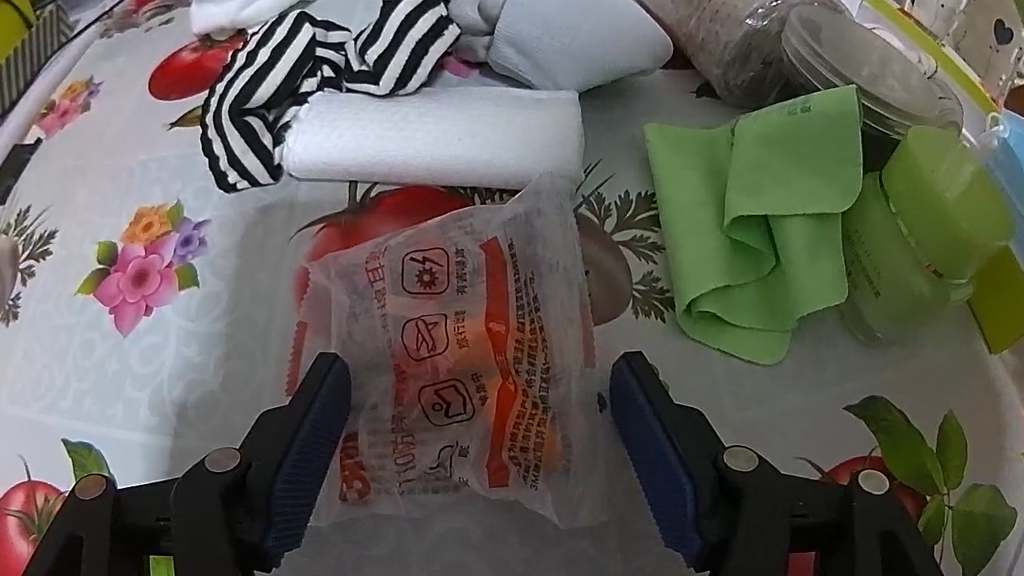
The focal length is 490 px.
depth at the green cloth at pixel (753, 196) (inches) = 5
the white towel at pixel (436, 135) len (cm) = 10
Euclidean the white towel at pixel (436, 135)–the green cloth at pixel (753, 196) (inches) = 4
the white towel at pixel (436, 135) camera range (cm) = 16
